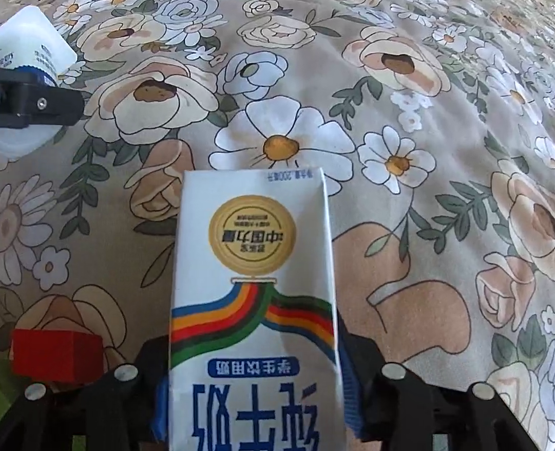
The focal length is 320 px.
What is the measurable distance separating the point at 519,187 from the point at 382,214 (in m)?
0.120

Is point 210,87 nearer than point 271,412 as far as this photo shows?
No

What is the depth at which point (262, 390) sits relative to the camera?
74 millimetres

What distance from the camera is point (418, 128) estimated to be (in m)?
0.187

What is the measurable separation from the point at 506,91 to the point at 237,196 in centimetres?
30.5

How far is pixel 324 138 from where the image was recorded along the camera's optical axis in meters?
0.176

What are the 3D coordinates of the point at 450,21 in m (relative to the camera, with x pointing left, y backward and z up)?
(-0.224, -0.295, 0.261)

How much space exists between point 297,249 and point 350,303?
5.3cm

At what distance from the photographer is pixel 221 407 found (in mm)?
70

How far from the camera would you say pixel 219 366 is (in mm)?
76

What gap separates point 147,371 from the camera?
0.073 metres

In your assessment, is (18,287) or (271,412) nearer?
(271,412)

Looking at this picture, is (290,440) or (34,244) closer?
(290,440)

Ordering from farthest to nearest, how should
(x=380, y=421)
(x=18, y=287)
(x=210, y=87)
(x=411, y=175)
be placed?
(x=210, y=87) → (x=411, y=175) → (x=18, y=287) → (x=380, y=421)

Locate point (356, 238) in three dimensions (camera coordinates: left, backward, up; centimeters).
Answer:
(-3.7, -14.6, -0.6)

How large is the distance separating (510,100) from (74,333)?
1.198ft

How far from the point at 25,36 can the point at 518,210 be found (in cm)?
31.1

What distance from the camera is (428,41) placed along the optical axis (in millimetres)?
248

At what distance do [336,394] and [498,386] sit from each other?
0.102 metres

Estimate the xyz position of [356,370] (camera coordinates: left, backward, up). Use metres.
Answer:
(-0.022, -0.077, -0.039)

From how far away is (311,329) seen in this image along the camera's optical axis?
0.082m

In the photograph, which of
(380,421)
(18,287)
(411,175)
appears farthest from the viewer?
(411,175)

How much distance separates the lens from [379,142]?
17.8cm
